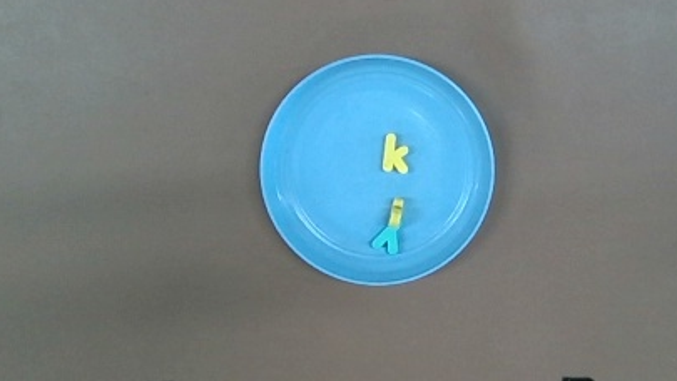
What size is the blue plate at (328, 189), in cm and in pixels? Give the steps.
Physical span ≈ 19.8 cm
Edge pixels: (259, 170), (493, 170)
Apparent span = 493 - 259 = 234 px
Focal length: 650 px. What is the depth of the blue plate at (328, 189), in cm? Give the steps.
Depth = focal length · physical span / apparent span = 650 · 19.8 / 234 = 55.0 cm
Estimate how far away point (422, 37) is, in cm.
56.0
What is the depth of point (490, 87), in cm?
56.6
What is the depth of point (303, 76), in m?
0.562
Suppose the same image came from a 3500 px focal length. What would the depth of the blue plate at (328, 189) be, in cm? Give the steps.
Depth = focal length · physical span / apparent span = 3500 · 19.8 / 234 = 296.2 cm
